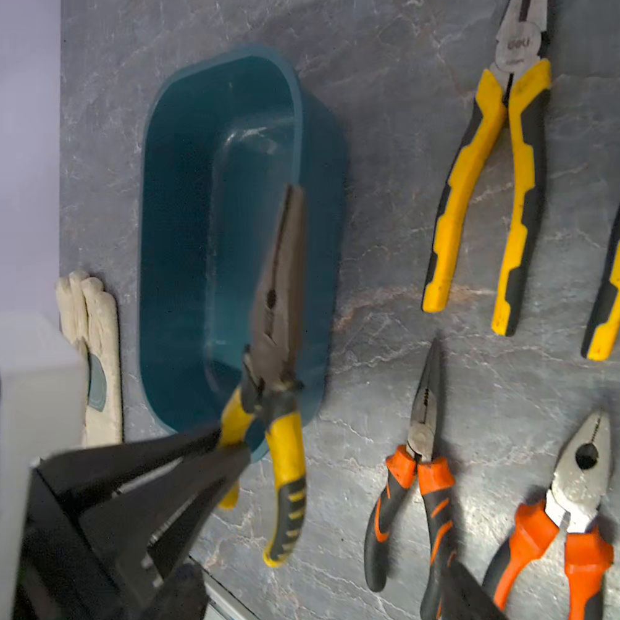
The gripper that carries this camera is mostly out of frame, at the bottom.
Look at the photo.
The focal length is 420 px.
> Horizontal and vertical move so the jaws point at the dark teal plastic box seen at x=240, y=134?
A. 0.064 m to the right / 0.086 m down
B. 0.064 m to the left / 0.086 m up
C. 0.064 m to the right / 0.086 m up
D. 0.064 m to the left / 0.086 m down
B. 0.064 m to the left / 0.086 m up
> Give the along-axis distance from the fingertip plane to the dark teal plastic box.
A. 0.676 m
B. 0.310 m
B. 0.310 m
